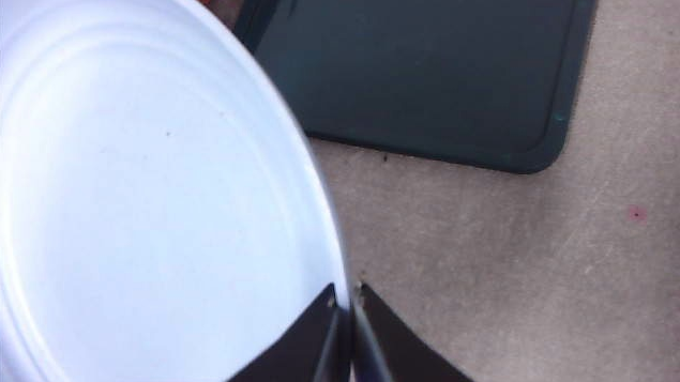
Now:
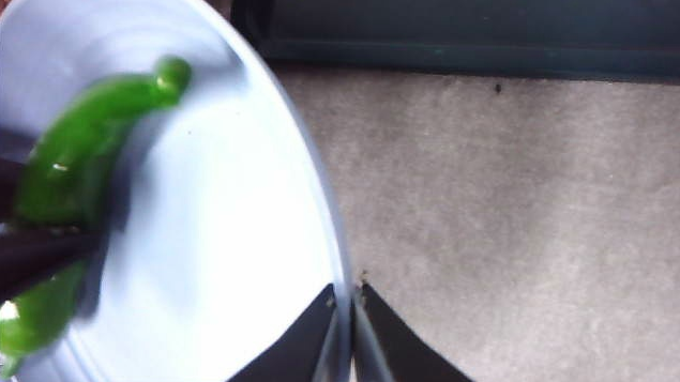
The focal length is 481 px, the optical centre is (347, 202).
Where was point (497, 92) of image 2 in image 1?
[384, 160]
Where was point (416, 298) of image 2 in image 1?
hidden
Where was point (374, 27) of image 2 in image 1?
[312, 110]
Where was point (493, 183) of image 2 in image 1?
[376, 214]
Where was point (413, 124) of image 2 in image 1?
[330, 173]
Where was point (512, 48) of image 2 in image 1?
[395, 135]
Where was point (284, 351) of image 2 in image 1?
on the gripper
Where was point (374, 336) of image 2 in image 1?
on the gripper
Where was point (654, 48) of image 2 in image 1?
[471, 146]
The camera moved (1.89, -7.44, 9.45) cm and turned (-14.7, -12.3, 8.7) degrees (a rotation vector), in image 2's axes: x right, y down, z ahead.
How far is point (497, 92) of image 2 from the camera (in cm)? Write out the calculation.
In image 1: (384, 160)
Lens distortion: small
Without the rotation = (384, 160) rotated by (14.7, 12.3, -8.7) degrees = (479, 11)
Shift in y = 11 − 92 = -81 px
Pixels from centre = 11 − 202 = -191 px
Depth = (focal length × move down − pixels from centre × move ahead) ÷ shift = (481 × (-7.44) − (-191) × 9.45) ÷ (-81) = (-3578.64 − (-1804.95)) ÷ (-81) = -1773.69 ÷ (-81) = 21.9 cm
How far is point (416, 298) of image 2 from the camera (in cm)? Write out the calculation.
In image 1: hidden, so can't triangulate
Depth by eye ≈ 23.3 cm
